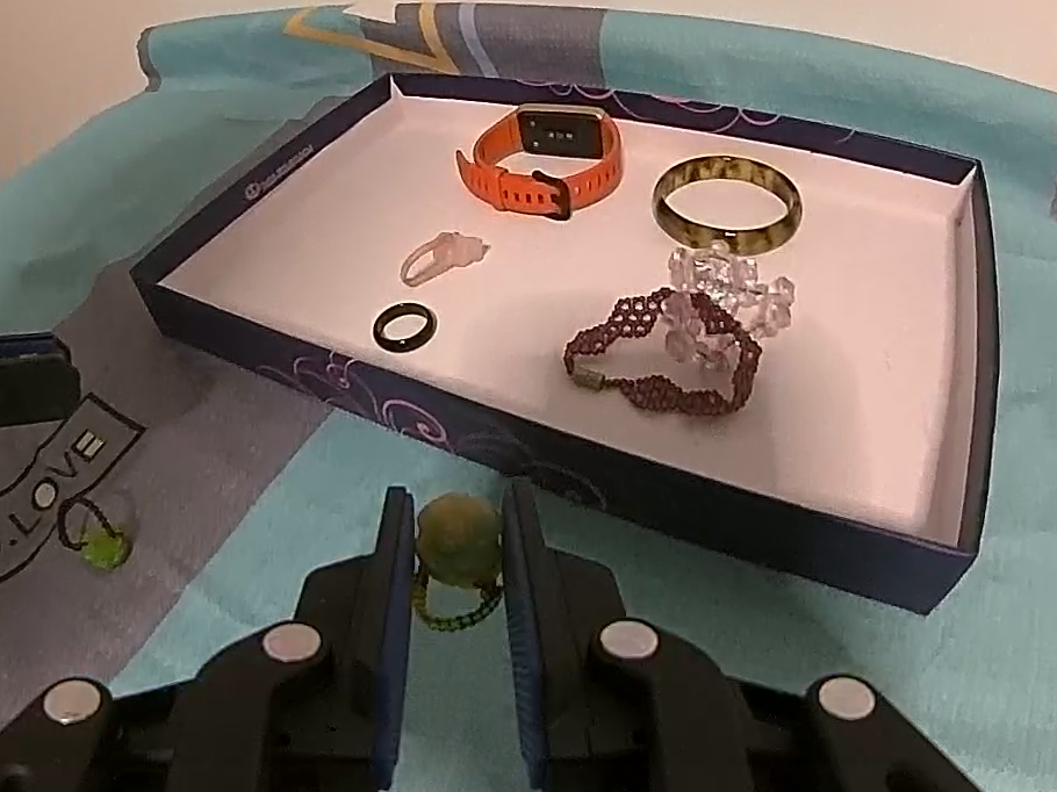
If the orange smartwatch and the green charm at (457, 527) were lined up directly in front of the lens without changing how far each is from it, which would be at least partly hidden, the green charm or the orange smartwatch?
the orange smartwatch
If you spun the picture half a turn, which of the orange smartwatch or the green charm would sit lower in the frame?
the orange smartwatch
